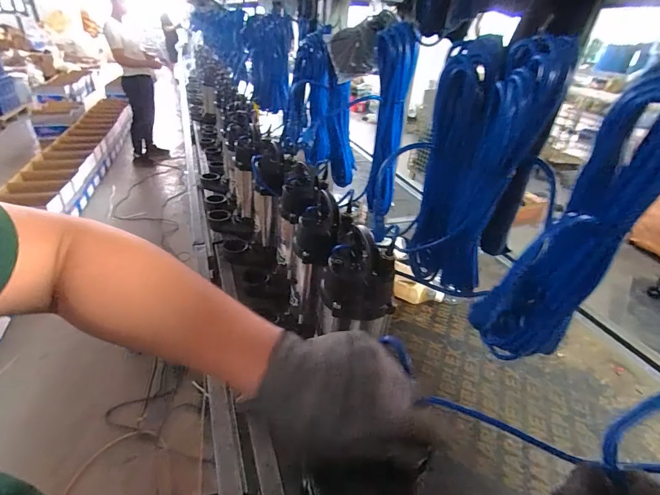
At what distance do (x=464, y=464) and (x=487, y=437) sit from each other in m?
0.087

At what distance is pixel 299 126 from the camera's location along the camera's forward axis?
1.012 m

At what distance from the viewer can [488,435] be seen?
707 mm

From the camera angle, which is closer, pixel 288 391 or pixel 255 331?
pixel 288 391

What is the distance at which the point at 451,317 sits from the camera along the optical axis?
994mm

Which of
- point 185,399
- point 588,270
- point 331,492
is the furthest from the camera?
point 185,399

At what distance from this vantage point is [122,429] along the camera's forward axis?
1406mm

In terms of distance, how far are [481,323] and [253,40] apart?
5.097ft

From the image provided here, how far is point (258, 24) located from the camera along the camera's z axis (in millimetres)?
1441

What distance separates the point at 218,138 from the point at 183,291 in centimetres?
160.0

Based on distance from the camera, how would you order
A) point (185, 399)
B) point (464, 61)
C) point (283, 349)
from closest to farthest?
point (283, 349), point (464, 61), point (185, 399)

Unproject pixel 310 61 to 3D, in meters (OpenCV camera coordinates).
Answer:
(-0.054, -0.519, 0.973)

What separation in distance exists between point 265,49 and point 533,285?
1497 mm

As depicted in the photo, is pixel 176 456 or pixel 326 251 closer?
pixel 326 251

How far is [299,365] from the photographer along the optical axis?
0.293 m

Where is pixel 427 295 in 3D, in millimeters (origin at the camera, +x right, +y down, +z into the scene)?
(279, 138, 1002)

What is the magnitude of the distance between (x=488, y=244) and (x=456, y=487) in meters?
0.439

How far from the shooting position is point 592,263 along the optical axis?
1.089 ft

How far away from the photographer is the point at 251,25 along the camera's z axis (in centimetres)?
151.0

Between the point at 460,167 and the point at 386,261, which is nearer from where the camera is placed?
the point at 460,167

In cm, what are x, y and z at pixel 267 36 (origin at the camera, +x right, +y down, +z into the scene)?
(-25.0, -84.2, 139.7)

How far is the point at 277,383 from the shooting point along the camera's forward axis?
28.7 centimetres

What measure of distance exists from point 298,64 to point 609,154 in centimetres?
94.9
